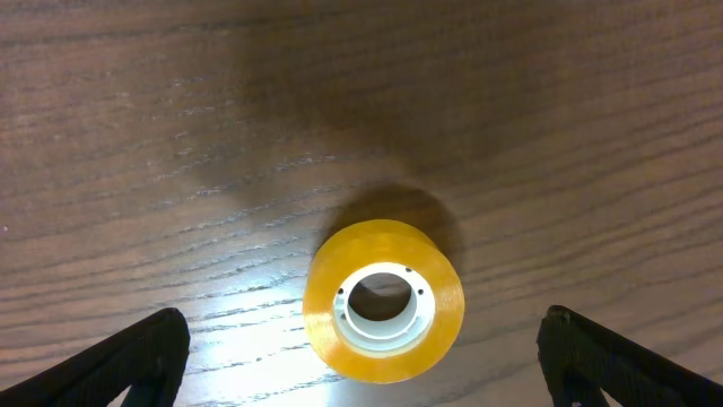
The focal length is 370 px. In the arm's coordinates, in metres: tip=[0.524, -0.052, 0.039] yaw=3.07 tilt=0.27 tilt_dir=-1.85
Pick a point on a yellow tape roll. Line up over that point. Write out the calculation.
Yellow tape roll: at (380, 352)
Spot straight below the gripper: (353, 289)
Offset right in the picture ~ 0.010 m
Offset up in the picture ~ -0.024 m
Picture right, in the arm's axes = (cos(yaw), sin(yaw)) = (cos(3.07), sin(3.07)) = (-0.997, 0.072)
Picture up, in the arm's axes = (-sin(yaw), cos(yaw)) = (-0.072, -0.997)
Move = offset right * picture right + offset up * picture up = 0.010 * (-0.997, 0.072) + (-0.024) * (-0.072, -0.997) = (-0.008, 0.025) m
Goal = tip + move = (0.524, -0.052) + (-0.008, 0.025) = (0.516, -0.027) m
Distance to move = sqrt((-0.008)**2 + 0.025**2) = 0.026 m
Lined up already (within 0.02 m)? 0.026 >= 0.02, so no
